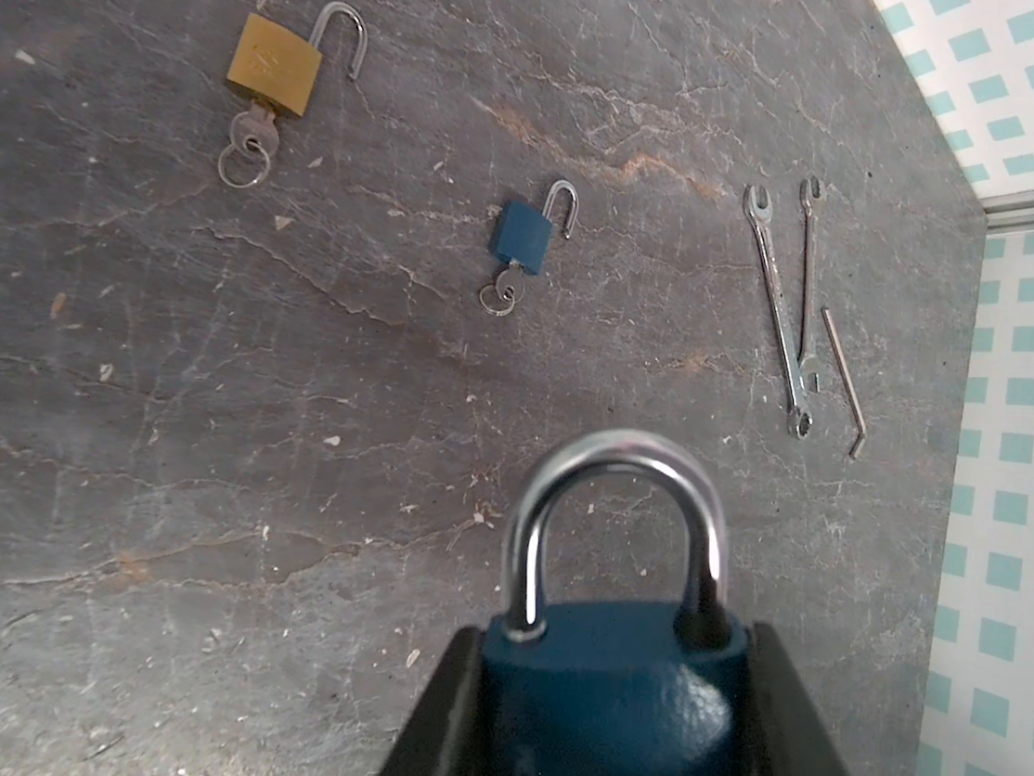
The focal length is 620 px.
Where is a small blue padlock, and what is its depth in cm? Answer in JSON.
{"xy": [613, 680], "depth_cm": 8.1}
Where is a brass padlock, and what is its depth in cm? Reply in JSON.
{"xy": [273, 69], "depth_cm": 21.1}
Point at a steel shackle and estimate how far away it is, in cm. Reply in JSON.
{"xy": [607, 452], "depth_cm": 8.6}
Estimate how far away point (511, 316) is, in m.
0.28
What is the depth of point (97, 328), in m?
0.19
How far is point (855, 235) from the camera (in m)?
0.51
